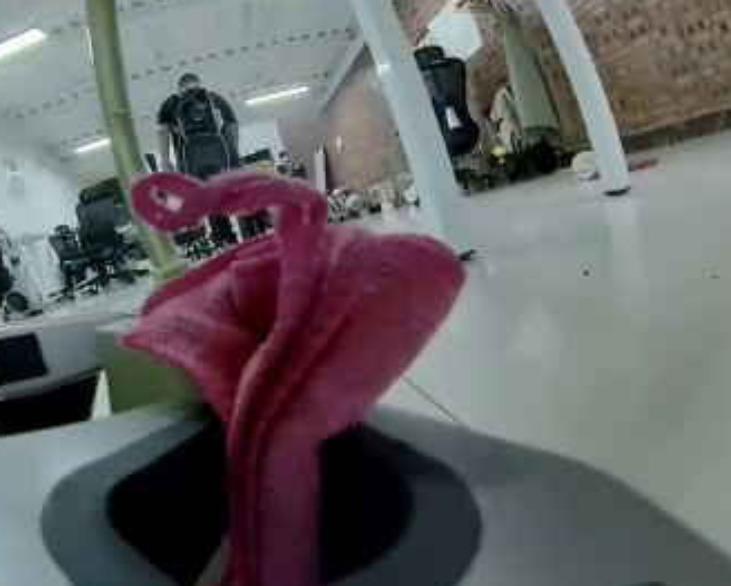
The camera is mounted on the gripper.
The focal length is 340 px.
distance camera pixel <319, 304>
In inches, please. around 3.3 inches
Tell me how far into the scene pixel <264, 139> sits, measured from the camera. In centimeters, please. around 532.2 centimeters
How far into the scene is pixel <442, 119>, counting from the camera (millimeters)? around 2316 millimeters
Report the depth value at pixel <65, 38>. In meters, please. around 1.951 meters
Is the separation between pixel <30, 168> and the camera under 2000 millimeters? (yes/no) no
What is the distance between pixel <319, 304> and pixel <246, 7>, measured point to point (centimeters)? around 470.6 centimeters
